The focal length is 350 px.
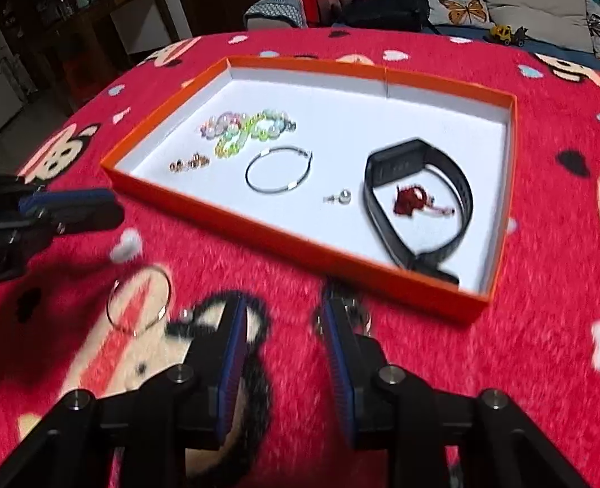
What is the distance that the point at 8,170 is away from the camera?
2.027 m

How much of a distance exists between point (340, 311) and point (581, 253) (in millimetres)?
174

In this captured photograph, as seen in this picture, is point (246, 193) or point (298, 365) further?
point (246, 193)

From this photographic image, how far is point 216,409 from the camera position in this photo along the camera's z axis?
0.072m

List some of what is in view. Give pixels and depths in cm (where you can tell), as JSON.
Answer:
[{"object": "black wristband", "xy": [398, 155], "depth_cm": 20.6}, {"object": "orange tray", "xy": [286, 242], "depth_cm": 18.2}, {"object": "silver bangle", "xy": [274, 187]}]

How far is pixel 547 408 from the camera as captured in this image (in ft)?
0.405

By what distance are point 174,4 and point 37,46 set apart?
3.619ft

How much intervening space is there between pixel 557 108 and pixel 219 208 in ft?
1.052

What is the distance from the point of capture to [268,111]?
30.1cm

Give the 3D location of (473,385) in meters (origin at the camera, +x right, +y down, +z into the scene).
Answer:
(0.084, 0.069, 0.143)

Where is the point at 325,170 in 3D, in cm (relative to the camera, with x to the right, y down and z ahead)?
(1.8, -5.1, 23.9)

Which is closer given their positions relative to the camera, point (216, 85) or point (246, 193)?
point (246, 193)

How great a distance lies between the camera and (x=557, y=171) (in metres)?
0.207

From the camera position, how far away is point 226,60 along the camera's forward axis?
0.337m

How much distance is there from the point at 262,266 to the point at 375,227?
0.071 metres

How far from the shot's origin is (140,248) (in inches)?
8.96

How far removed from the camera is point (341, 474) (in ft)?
0.414

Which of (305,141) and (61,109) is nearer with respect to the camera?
(305,141)
